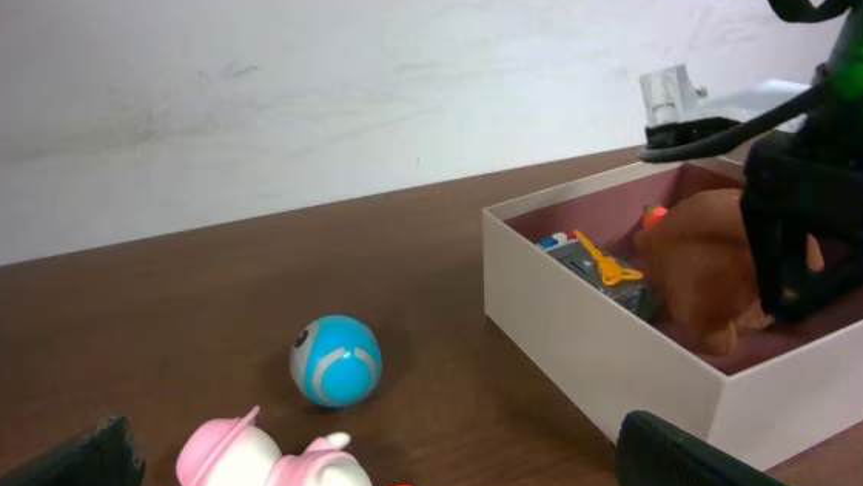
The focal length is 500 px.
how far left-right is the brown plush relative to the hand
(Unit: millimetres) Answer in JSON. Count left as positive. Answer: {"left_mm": -200}
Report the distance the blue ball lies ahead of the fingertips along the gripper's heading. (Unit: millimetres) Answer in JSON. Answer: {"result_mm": 173}
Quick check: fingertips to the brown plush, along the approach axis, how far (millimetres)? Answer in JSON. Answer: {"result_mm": 213}
